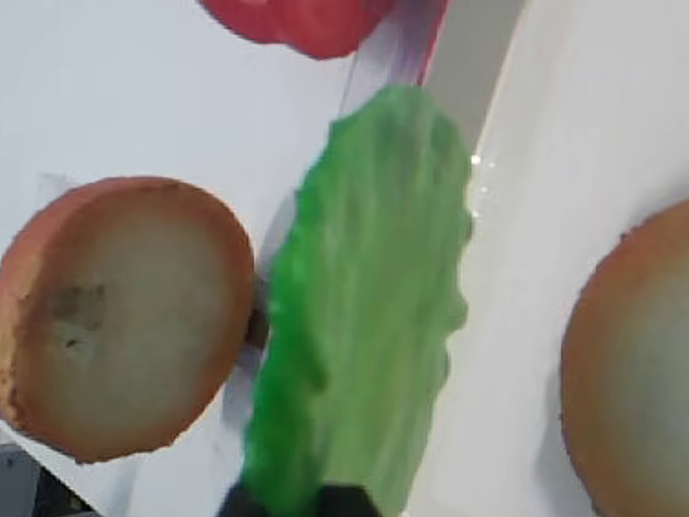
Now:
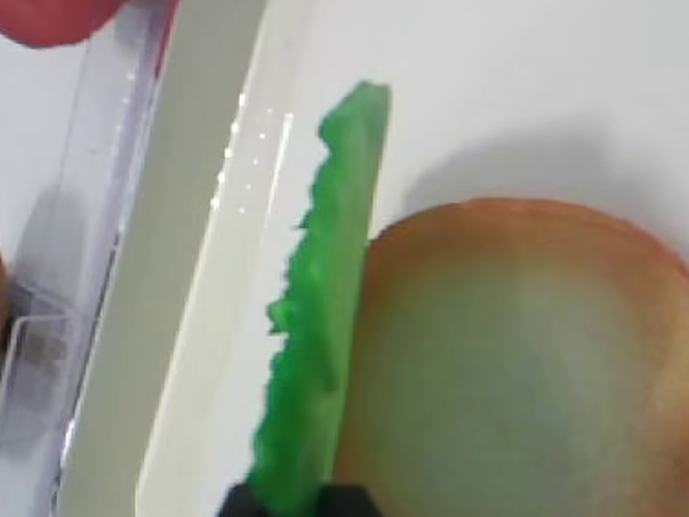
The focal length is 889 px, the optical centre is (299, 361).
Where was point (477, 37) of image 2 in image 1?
out of view
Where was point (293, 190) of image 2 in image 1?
[543, 186]
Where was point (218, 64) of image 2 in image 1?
[474, 70]
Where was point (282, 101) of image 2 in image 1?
[534, 102]
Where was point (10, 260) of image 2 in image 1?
[257, 257]
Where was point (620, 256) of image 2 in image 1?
out of view
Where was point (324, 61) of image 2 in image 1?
[580, 63]
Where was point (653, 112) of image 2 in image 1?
out of view
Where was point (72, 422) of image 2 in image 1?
hidden
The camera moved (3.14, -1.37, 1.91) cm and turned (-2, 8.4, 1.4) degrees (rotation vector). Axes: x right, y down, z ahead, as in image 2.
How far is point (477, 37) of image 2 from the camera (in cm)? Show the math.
Same point in image 1: out of view, so can't triangulate
Estimated depth: about 20.6 cm
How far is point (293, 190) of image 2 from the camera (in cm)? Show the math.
Same point in image 1: (543, 186)
Lens distortion: small
Corrected for the turn = (543, 186) rotated by (2, -8.4, -1.4) degrees = (404, 155)
Disparity in x = 404 - 293 = 111 px
Pixels from centre = 404 - 299 = 105 px
Depth = (focal length * move right - pixels from centre * move ahead) / disparity = (889 * 3.14 - 105 * 1.91) / 111 = (2791.46 - 200.55) / 111 = 2590.91 / 111 = 23.3 cm
